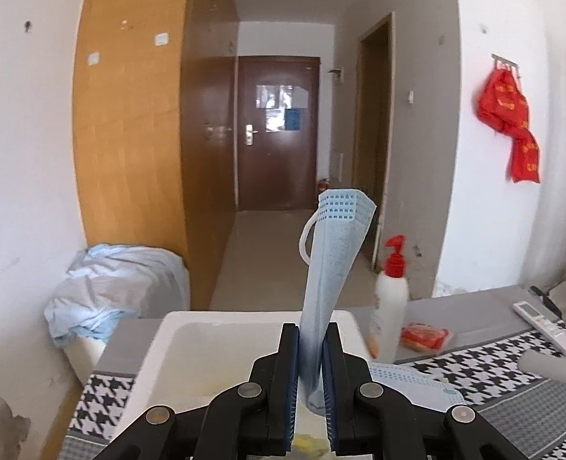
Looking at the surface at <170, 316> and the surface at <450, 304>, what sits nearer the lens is the surface at <170, 316>.
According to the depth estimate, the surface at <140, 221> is 4 ft from the camera.
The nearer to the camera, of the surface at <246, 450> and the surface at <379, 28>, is the surface at <246, 450>.
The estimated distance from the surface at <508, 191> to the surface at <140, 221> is 6 ft.
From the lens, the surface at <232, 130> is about 12 ft away.
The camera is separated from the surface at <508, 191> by 4 ft.
